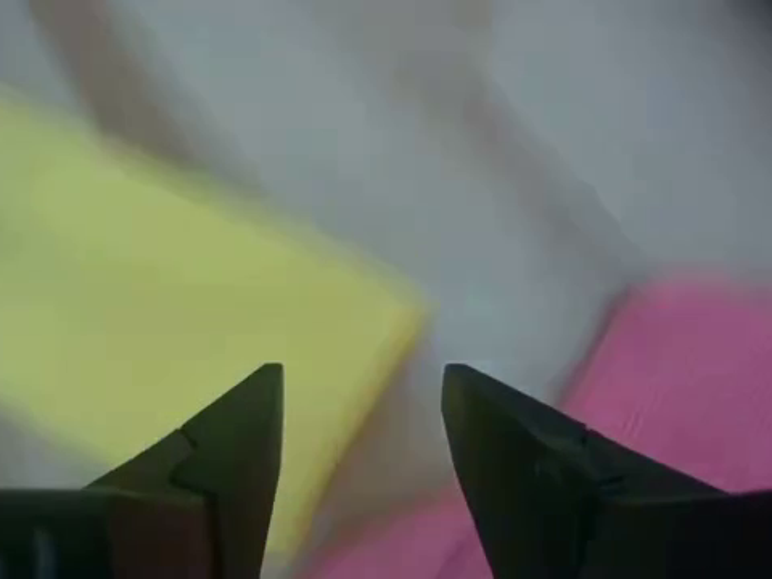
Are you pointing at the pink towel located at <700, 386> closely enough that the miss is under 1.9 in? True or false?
false
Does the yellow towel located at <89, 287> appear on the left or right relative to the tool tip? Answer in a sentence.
Relative to the gripper, the yellow towel located at <89, 287> is on the left.
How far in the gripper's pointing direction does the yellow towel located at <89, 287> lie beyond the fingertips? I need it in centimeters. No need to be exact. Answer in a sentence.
The axial distance from the jaws to the yellow towel located at <89, 287> is 10 cm.
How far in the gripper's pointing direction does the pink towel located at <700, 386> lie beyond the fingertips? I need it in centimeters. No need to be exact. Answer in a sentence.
The approach-axis offset between the TCP and the pink towel located at <700, 386> is 4 cm.
